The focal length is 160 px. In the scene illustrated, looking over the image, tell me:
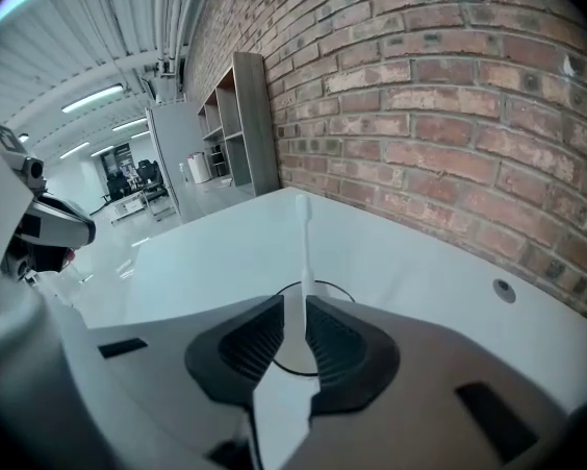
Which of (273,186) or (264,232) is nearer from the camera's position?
(264,232)

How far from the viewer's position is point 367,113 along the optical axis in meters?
0.284

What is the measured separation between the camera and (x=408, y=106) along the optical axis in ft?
0.701

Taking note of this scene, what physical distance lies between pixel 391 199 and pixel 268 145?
0.514 m

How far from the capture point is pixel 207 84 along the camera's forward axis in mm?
948

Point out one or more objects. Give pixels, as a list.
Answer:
- toothbrush handle (303, 248)

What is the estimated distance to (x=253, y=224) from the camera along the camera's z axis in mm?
426

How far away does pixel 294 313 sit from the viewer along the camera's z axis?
8.11 inches

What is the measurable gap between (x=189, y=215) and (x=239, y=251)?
398 millimetres

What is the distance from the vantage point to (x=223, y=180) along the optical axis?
0.983 m

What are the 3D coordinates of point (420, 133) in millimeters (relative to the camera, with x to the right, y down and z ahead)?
(252, -193, 224)

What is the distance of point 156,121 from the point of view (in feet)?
3.139

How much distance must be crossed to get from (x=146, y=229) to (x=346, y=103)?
338.7cm

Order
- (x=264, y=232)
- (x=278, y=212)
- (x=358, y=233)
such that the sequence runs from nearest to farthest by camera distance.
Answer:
(x=358, y=233) → (x=264, y=232) → (x=278, y=212)

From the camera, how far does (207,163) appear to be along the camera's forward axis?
1.036 meters

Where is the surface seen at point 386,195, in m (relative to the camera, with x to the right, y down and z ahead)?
(0.229, -0.094, 0.349)

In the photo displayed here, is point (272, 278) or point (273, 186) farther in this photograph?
point (273, 186)

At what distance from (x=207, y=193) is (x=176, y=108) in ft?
3.775
